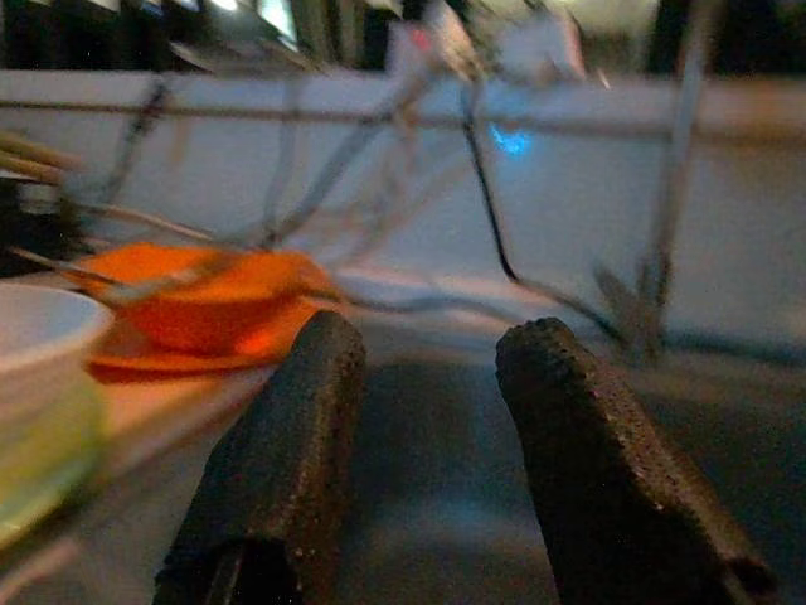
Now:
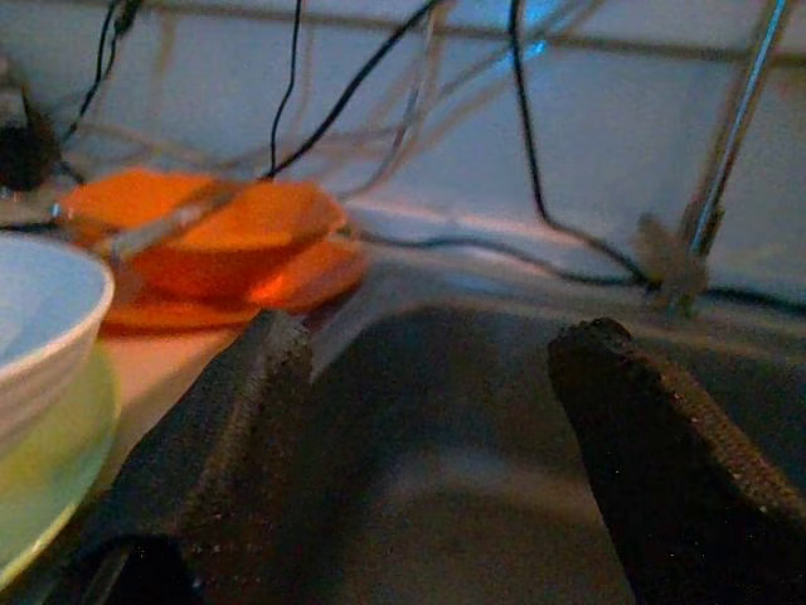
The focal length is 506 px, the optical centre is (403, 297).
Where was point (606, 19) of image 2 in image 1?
[552, 106]
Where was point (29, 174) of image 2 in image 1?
[53, 255]
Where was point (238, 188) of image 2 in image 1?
[234, 257]
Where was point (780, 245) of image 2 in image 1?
[735, 297]
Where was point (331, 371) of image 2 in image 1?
hidden
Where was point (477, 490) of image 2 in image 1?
[461, 545]
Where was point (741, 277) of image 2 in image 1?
[703, 329]
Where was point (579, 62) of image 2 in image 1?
[534, 142]
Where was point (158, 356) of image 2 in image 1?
[148, 396]
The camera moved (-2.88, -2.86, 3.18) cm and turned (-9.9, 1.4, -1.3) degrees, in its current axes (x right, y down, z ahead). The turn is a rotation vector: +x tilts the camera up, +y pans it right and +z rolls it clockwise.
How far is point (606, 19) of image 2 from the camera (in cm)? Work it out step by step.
Match in image 1: (552, 106)
Lens distortion: small
Corrected for the turn = (552, 106) rotated by (9.9, -1.4, 1.3) degrees = (556, 4)
Parallax in x = 556 − 606 = -50 px
Pixels from centre = 556 − 403 = 153 px
Depth = (focal length × move right − pixels from centre × move ahead) / parallax = (506 × (-2.88) − 153 × 3.18) / (-50) = (-1457.28 − 486.54) / (-50) = -1943.82 / (-50) = 38.9 cm
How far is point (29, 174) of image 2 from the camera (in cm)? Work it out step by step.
Match in image 1: (53, 255)
Lens distortion: small
Corrected for the turn = (53, 255) rotated by (9.9, -1.4, 1.3) degrees = (25, 155)
Parallax in y = 155 − 174 = -19 px
Pixels from centre = 155 − 297 = -142 px
Depth = (focal length × move down − pixels from centre × move ahead) / parallax = (506 × (-2.86) − (-142) × 3.18) / (-19) = (-1447.16 − (-451.56)) / (-19) = -995.6 / (-19) = 52.4 cm
